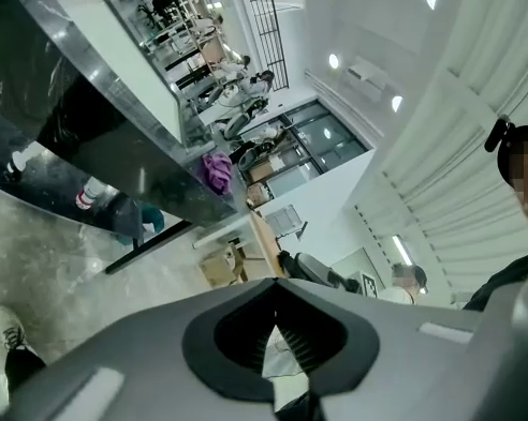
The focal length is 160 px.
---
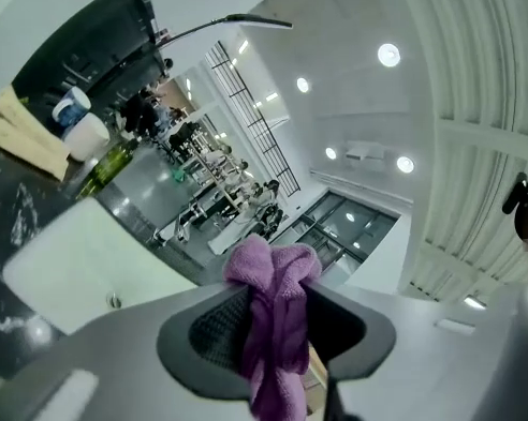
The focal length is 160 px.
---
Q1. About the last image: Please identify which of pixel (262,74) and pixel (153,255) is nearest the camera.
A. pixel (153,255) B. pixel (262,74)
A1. A

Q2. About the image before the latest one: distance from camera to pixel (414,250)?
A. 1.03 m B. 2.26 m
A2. B

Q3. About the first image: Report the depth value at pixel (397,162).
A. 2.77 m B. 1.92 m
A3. B

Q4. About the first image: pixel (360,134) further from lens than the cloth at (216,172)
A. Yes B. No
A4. A

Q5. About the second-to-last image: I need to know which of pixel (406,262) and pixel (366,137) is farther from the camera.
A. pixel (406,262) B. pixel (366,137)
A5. B

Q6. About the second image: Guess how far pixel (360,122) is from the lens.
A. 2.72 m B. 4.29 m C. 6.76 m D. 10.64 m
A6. B

